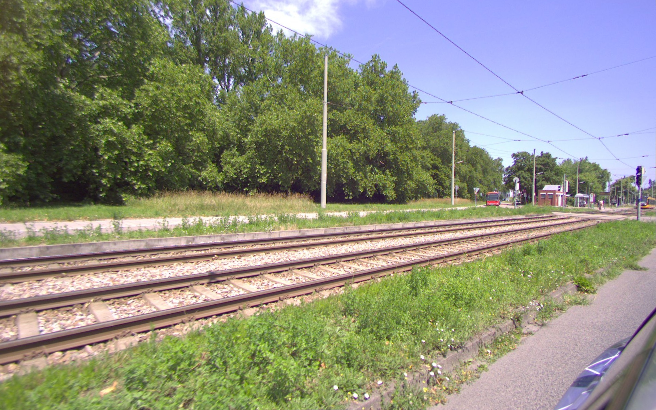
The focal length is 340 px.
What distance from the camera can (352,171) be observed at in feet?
129

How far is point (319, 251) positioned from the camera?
326 inches

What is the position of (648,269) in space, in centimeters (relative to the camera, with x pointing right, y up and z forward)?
(735, -149, 766)

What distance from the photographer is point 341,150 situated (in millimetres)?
37278

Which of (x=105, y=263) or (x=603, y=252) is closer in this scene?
(x=105, y=263)

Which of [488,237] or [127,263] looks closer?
[127,263]

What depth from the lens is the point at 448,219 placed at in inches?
740

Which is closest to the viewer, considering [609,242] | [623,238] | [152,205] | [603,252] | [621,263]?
[621,263]

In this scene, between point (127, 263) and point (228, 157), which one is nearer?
point (127, 263)

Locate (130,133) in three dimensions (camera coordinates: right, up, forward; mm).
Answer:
(-12798, 4322, 22510)

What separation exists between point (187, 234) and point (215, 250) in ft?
4.07

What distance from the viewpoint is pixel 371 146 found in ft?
134

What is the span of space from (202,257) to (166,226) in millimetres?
4898

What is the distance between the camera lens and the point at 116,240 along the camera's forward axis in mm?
7922

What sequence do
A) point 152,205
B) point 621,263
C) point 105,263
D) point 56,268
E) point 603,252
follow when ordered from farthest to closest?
point 152,205 > point 603,252 > point 621,263 > point 56,268 > point 105,263

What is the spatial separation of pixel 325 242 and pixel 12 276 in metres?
6.33

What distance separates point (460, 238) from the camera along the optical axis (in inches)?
453

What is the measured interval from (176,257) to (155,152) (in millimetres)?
18283

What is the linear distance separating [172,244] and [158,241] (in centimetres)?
36

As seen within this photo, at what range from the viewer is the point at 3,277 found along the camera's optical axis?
495cm

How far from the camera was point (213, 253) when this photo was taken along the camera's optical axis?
712 centimetres

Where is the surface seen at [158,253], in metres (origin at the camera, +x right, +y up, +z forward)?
(-3.78, -1.15, 7.75)

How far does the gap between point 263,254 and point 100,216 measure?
26.7ft
